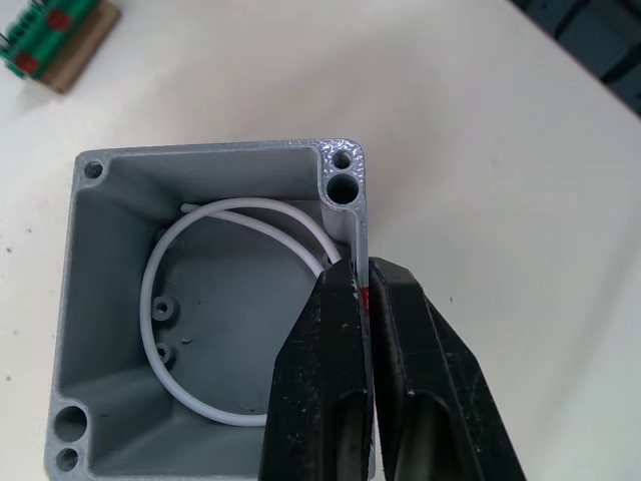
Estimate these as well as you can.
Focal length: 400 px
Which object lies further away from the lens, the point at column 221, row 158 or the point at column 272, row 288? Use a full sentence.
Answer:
Comparing how far the point at column 221, row 158 and the point at column 272, row 288 are from the camera, the farther is the point at column 272, row 288.
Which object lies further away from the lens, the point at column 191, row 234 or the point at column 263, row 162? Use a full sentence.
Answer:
Comparing how far the point at column 191, row 234 and the point at column 263, row 162 are from the camera, the farther is the point at column 191, row 234.
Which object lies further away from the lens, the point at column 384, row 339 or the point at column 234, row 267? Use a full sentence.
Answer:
Comparing how far the point at column 384, row 339 and the point at column 234, row 267 are from the camera, the farther is the point at column 234, row 267.
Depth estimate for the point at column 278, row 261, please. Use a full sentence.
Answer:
The z-distance from the camera to the point at column 278, row 261 is 11.9 cm.
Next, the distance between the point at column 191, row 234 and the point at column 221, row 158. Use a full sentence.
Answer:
The vector from the point at column 191, row 234 to the point at column 221, row 158 has a length of 3.8 cm.
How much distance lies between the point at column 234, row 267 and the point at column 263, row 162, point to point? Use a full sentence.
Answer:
The 3D distance between the point at column 234, row 267 and the point at column 263, row 162 comes to 3.8 cm.
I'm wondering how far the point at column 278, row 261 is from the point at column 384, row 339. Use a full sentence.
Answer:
From the point at column 384, row 339 to the point at column 278, row 261 it is 5.5 cm.
